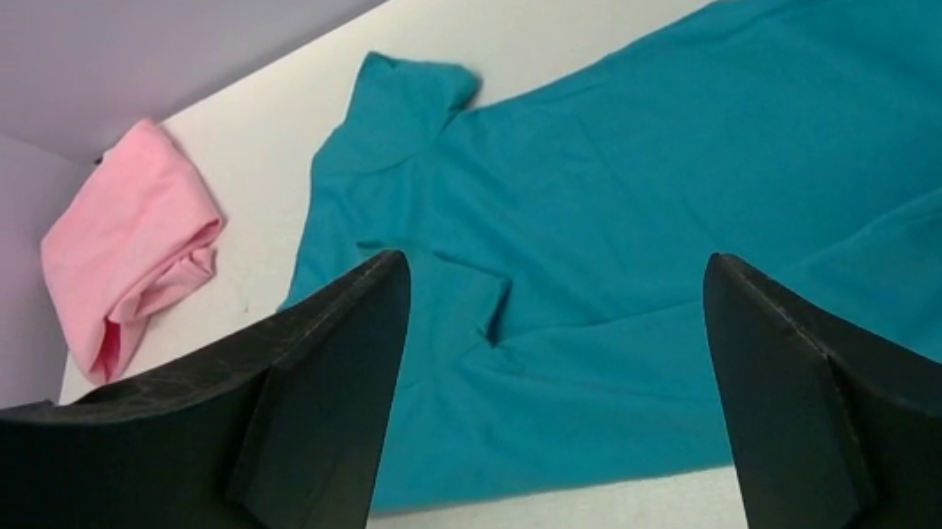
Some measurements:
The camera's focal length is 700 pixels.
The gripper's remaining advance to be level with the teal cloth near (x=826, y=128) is 225 mm.
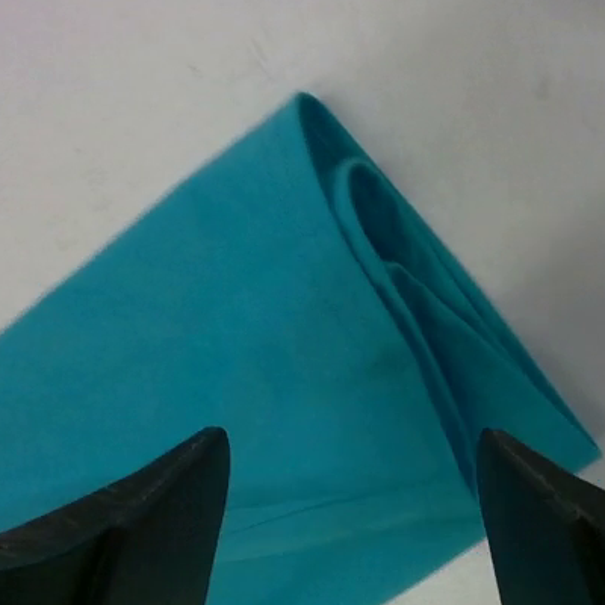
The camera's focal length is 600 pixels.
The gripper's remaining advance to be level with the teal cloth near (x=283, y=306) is 84 mm.
